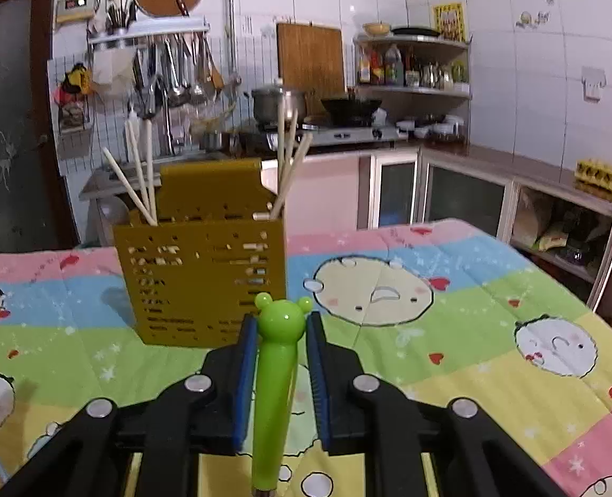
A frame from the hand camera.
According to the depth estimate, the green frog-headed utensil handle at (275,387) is 114 millimeters from the camera.
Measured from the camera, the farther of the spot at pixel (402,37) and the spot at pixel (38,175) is the spot at pixel (402,37).
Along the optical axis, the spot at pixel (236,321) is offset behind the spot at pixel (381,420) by 223 millimeters.
